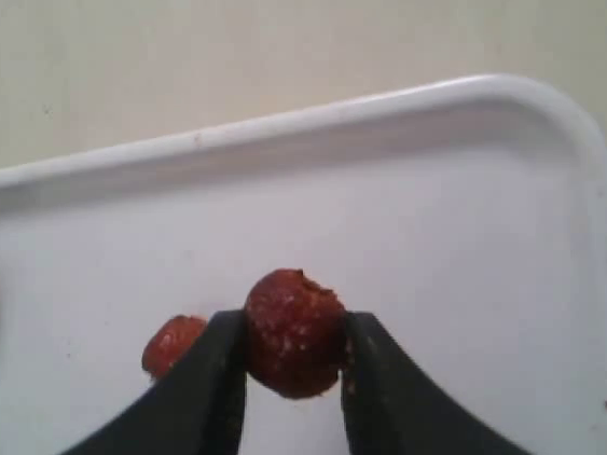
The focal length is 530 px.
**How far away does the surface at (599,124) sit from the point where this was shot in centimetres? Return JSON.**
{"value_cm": 14.1}

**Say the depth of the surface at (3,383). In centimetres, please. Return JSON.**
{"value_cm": 22.4}

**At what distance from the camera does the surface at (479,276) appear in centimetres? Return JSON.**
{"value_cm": 15.7}

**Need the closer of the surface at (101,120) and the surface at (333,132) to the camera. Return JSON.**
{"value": "surface at (333,132)"}

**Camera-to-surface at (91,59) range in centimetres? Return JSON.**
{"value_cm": 18.4}

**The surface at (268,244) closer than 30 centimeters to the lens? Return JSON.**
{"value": true}

